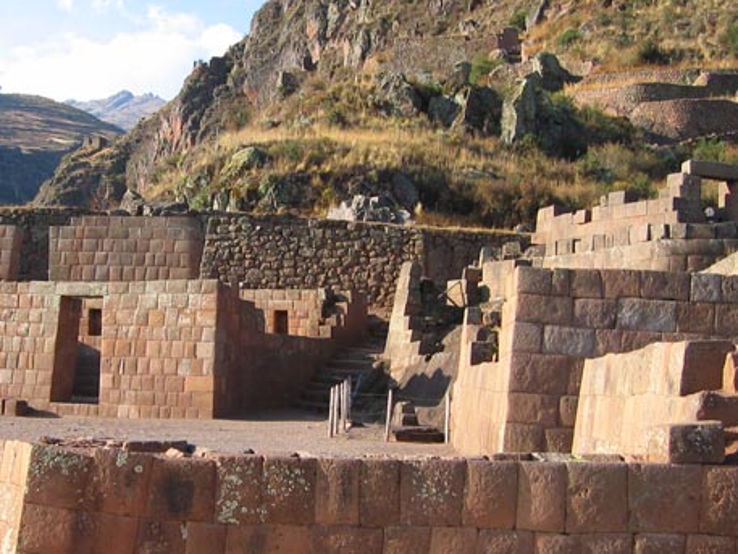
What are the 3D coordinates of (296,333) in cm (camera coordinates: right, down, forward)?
(-143, 111, 2344)

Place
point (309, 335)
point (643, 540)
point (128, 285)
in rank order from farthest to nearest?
point (309, 335) > point (128, 285) > point (643, 540)

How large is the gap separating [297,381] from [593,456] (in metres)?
14.3

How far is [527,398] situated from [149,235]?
11577 mm

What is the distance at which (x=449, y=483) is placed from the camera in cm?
675

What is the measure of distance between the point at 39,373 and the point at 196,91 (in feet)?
154

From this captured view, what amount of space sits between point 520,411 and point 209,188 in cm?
2367

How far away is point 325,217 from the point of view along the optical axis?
30640 mm

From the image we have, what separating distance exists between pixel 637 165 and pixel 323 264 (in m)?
13.2

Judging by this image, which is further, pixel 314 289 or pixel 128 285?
pixel 314 289

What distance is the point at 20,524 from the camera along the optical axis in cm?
644

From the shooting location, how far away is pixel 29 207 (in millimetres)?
32843

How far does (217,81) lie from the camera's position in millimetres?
65931

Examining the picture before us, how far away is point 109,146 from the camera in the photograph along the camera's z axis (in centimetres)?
7094

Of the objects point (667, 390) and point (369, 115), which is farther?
point (369, 115)

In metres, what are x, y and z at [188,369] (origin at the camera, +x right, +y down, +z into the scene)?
(-2.75, 1.40, 18.03)

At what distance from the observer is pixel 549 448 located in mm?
10644

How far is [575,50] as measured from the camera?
168ft

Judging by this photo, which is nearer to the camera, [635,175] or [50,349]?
[50,349]

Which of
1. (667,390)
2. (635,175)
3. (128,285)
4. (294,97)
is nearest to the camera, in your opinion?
(667,390)

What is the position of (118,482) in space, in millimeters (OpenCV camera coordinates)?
(-1393, 1144, 6556)

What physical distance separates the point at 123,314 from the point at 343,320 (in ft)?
19.2

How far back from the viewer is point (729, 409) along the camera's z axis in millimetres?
7325
